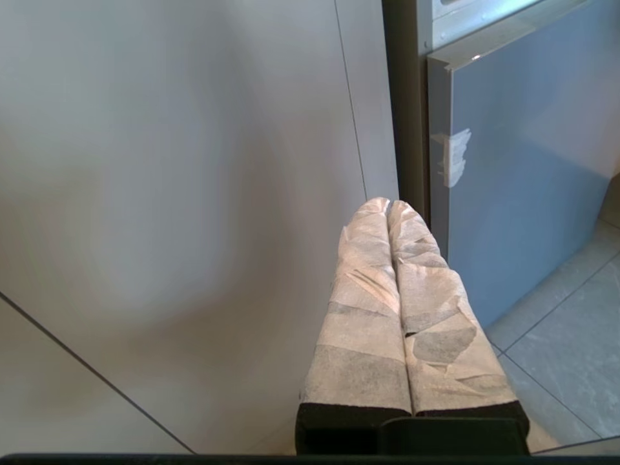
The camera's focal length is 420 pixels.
Question: Estimate the distance between the camera and the spot at (92, 361). Give it in centimetres.
Answer: approx. 56.5 centimetres

Question: Is the spot at (513, 300) out past 69 centimetres from the camera? True or false?
Answer: true

Question: Let me know the depth of the spot at (137, 328). Give it in centimetres.
Answer: approx. 57.5 centimetres

Question: What's the range from the camera to the spot at (525, 337) in centimetres?
Answer: approx. 105.2 centimetres

Question: Please report the distance between the lens and the spot at (306, 111). Give it in centimetres.
Answer: approx. 53.9 centimetres

Question: What distance is there between the spot at (325, 191) and the spot at (306, 111) in centimetres?
Answer: approx. 13.1 centimetres

Question: Depth estimate for the spot at (433, 204), please. Give it in centimetres.
Answer: approx. 71.3 centimetres

Question: Compute the norm of the vector from the spot at (137, 328) to the spot at (433, 204). Give it in centimetres.
Answer: approx. 48.7 centimetres

